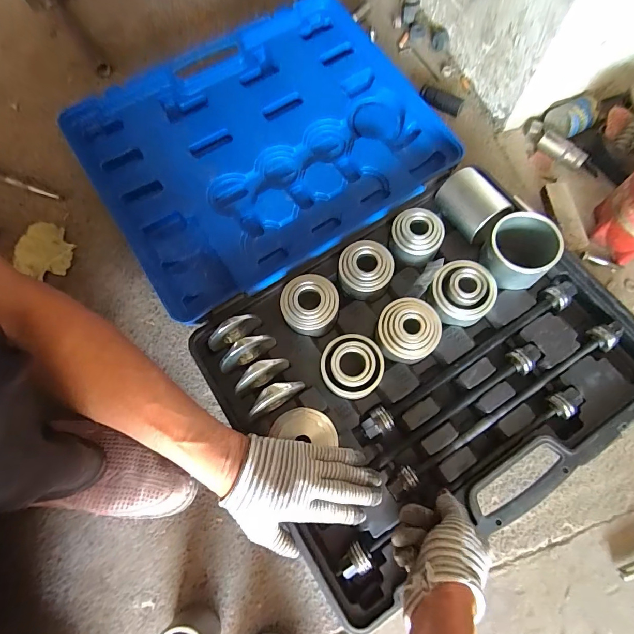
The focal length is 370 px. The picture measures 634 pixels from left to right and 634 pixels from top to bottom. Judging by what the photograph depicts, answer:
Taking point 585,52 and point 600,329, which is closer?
point 600,329

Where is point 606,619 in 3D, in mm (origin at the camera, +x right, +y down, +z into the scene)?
(336, 350, 401)

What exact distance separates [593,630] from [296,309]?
510 millimetres

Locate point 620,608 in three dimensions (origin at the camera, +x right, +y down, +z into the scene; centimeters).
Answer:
(35.3, 33.9, 40.2)

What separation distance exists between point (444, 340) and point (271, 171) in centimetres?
38.1

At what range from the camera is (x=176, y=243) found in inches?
21.80

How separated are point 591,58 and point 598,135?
0.357 ft

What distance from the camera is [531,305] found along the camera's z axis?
18.84 inches

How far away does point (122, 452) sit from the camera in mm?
440

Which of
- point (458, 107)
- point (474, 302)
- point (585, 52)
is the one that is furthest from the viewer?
point (458, 107)

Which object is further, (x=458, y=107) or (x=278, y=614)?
(x=458, y=107)

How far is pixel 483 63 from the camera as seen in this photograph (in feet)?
2.048

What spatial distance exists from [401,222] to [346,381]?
229mm

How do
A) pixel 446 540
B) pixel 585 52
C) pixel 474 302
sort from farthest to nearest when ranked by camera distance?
pixel 585 52
pixel 474 302
pixel 446 540

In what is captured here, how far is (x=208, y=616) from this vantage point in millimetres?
420

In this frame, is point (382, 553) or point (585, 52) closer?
point (382, 553)

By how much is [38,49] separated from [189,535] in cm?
88.8

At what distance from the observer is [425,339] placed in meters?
0.441

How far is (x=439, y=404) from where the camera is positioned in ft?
1.485

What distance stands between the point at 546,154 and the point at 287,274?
48.8 centimetres

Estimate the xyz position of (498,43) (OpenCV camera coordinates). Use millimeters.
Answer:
(289, -434, 581)

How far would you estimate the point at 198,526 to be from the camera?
0.454 meters

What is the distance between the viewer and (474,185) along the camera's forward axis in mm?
497
